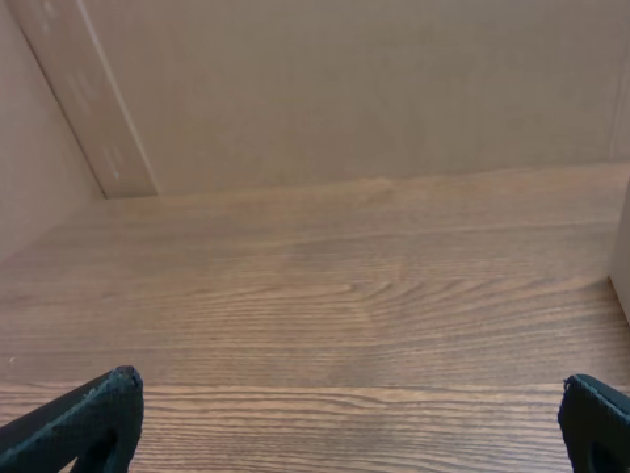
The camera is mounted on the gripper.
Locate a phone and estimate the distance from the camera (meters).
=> I can't spot any phone.
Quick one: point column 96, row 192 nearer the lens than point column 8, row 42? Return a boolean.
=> false
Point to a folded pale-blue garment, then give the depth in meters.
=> I don't see any folded pale-blue garment in this image.
